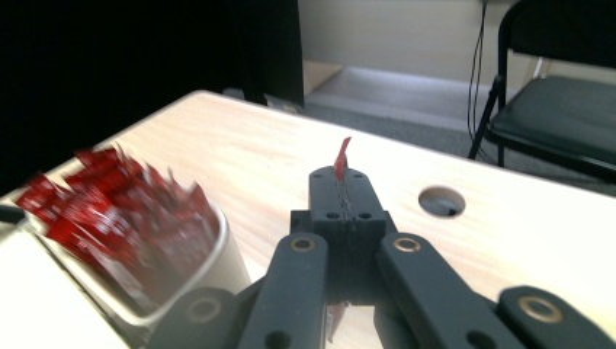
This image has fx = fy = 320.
How do the point at column 163, row 74 and the point at column 15, row 210 compare, which is closer to the camera? Answer in a sentence.
Comparing the point at column 163, row 74 and the point at column 15, row 210, the smaller distance from the camera belongs to the point at column 15, row 210.
How do the point at column 468, row 53 and the point at column 140, row 189 compare, which is closer to the camera? Answer in a sentence.
Comparing the point at column 468, row 53 and the point at column 140, row 189, the smaller distance from the camera belongs to the point at column 140, row 189.
How do the point at column 464, row 71 and the point at column 67, row 144 compare, which is closer to the camera? Answer in a sentence.
Comparing the point at column 464, row 71 and the point at column 67, row 144, the smaller distance from the camera belongs to the point at column 67, row 144.
distance the point at column 163, row 74 and the point at column 590, row 86
(in cm) Answer in a sentence.
The distance of the point at column 163, row 74 from the point at column 590, row 86 is about 152.1 cm.
From the camera, how far is the point at column 590, row 86, in cm? Answer in a sentence.
From the lens, the point at column 590, row 86 is about 93.1 cm away.
I'd like to know the distance between the point at column 464, row 71 and the point at column 67, row 144. (in cm) Answer in a sentence.
A straight line from the point at column 464, row 71 to the point at column 67, row 144 would be 165.4 cm long.
